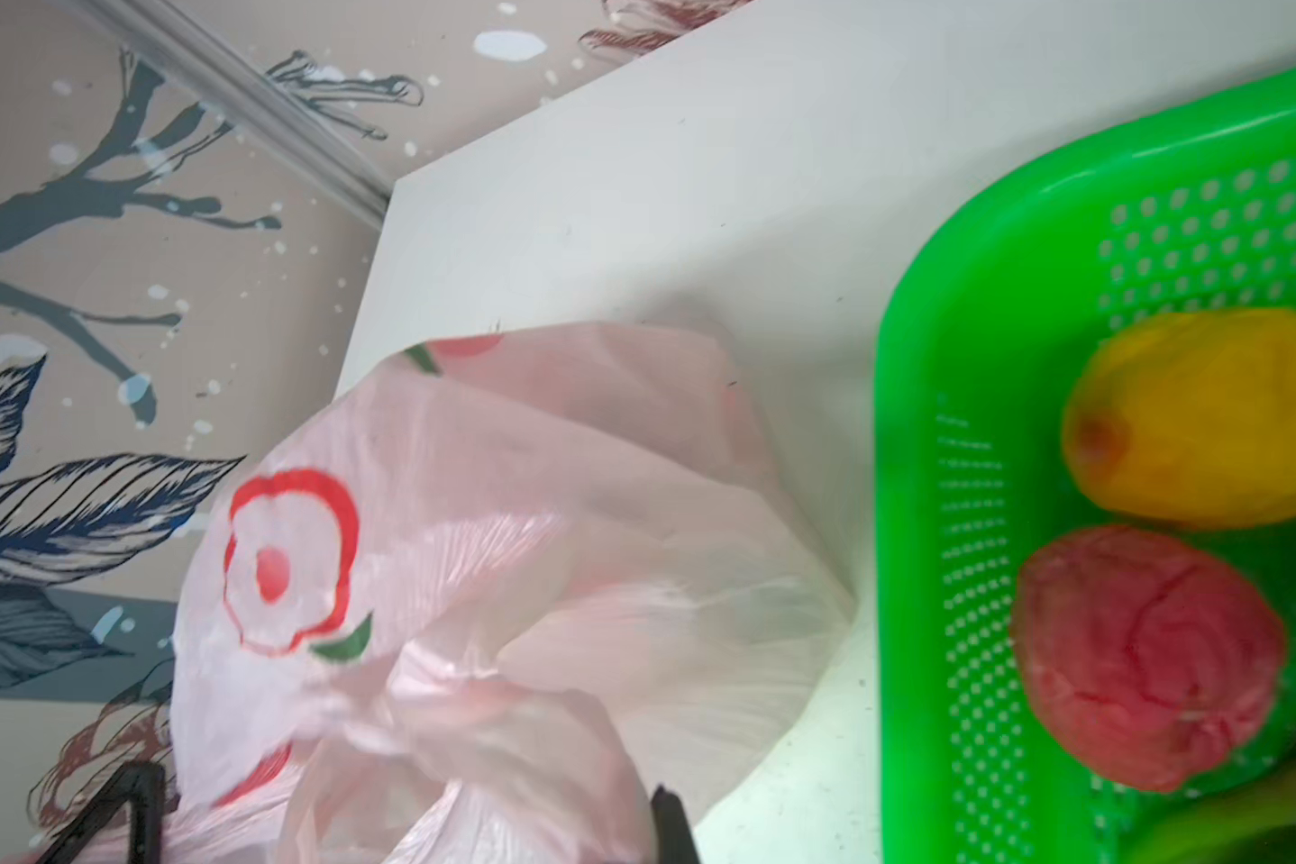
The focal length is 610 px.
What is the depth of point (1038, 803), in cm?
21.2
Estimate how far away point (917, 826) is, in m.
0.16
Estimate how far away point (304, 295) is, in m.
0.67
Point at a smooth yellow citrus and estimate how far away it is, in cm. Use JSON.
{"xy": [1218, 420], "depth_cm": 17.1}
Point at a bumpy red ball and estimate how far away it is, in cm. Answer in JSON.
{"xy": [1146, 659], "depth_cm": 16.5}
